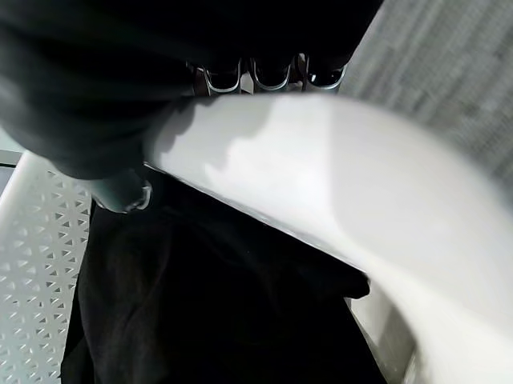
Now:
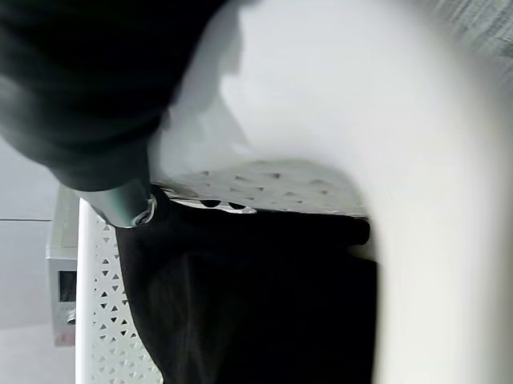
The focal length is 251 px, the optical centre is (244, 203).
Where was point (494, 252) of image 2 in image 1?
out of view
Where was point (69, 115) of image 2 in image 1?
on the gripper
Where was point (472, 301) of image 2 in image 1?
out of view
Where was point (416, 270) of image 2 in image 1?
out of view
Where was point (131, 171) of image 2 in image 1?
on the gripper
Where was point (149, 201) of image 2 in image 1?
on the gripper
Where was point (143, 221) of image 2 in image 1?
on the gripper
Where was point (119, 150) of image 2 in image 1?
on the gripper
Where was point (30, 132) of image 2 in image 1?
on the gripper
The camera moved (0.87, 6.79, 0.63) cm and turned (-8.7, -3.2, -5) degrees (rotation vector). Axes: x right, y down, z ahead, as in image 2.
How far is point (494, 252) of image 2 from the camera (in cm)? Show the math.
In image 1: out of view, so can't triangulate
Depth ≈ 5.4 cm
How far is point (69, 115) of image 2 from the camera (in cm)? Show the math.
In image 1: it moves with the camera, so can't triangulate
Depth ≈ 5.2 cm
